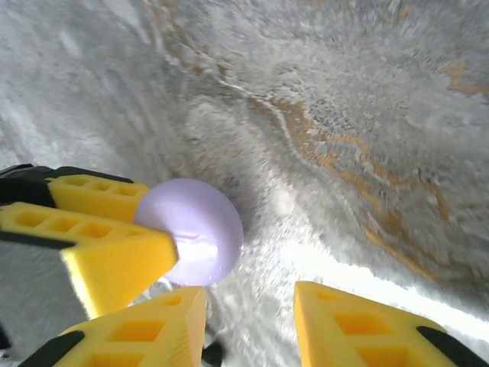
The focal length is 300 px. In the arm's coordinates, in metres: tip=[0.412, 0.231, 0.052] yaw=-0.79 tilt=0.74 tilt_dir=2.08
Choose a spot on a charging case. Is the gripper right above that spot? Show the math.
Charging case: at (200, 229)
Where the gripper would land: (309, 252)
Error right in the picture ≈ -0.031 m
Error up in the picture ≈ 0.011 m
Picture right, in the arm's axes = (cos(yaw), sin(yaw)) = (cos(-0.79), sin(-0.79)) = (0.704, -0.710)
Picture up, in the arm's axes = (-sin(yaw), cos(yaw)) = (0.710, 0.704)
Move = error right × picture right + error up × picture up = -0.031 × (0.704, -0.710) + 0.011 × (0.710, 0.704) = (-0.014, 0.030) m
Goal = tip + move = (0.412, 0.231) + (-0.014, 0.030) = (0.398, 0.261) m
Distance to move = √((-0.014)² + 0.030²) = 0.033 m
Lined up (within 0.02 m)? 0.033 ≥ 0.02, so no
